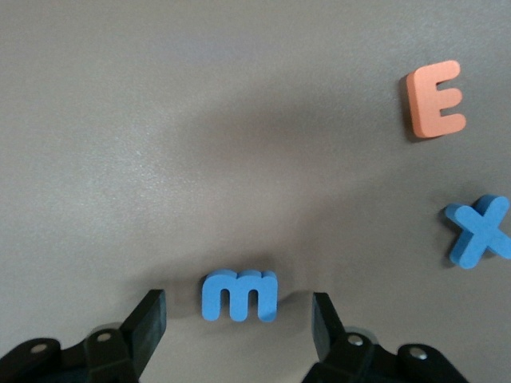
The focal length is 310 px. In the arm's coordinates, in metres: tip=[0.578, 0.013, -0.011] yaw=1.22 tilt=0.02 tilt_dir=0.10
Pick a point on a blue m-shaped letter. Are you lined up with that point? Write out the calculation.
Blue m-shaped letter: pixel (239, 296)
Where the gripper would land: (238, 311)
Gap right in the image: about 0.001 m
Gap up in the image: about 0.014 m
Image right, in the arm's axes = (cos(yaw), sin(yaw)) = (cos(1.22), sin(1.22)) = (0.344, 0.939)
Image up, in the arm's axes = (-sin(yaw), cos(yaw)) = (-0.939, 0.344)
Move = gap right * image right + gap up * image up = 0.001 * (0.344, 0.939) + 0.014 * (-0.939, 0.344) = (-0.013, 0.006) m
New position = tip + move = (0.578, 0.013) + (-0.013, 0.006) = (0.565, 0.019) m
Length of the move = sqrt((-0.013)^2 + 0.006^2) = 0.014 m
Lined up (within 0.02 m)? 0.014 < 0.02, so yes
